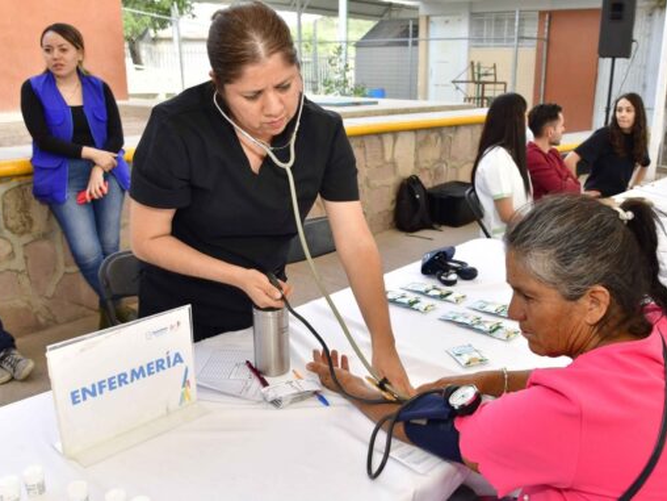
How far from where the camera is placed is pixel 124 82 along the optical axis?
6.77m

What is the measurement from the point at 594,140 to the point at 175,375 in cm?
366

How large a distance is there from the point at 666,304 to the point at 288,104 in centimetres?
74

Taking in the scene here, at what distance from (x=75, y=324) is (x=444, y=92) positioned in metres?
11.4

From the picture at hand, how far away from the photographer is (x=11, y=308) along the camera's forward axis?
288 centimetres

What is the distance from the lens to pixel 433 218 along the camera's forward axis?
488cm

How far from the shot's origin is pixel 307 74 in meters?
12.1

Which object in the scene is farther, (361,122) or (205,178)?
(361,122)

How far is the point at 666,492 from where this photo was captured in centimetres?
73

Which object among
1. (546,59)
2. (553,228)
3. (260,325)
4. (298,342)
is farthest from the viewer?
(546,59)

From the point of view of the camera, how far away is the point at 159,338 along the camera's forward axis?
1031 mm

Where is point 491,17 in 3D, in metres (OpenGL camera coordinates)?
(3.24, 4.76, -12.40)

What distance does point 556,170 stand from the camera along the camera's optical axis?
307 cm

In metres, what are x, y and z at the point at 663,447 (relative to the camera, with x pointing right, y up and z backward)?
(0.40, -0.24, -0.72)

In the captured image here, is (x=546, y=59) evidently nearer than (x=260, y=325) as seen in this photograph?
No

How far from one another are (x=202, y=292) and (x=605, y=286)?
901 mm

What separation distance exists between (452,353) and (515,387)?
0.21m

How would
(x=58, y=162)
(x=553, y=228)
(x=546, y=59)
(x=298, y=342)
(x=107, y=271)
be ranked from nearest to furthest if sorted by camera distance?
(x=553, y=228)
(x=298, y=342)
(x=107, y=271)
(x=58, y=162)
(x=546, y=59)

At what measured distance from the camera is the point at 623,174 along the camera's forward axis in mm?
3884

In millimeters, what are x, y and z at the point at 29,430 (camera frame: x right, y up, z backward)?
(-503, -298, -1053)

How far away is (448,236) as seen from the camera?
185 inches

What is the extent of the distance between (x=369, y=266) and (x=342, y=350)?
195 mm

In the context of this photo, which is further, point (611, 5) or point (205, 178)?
point (611, 5)
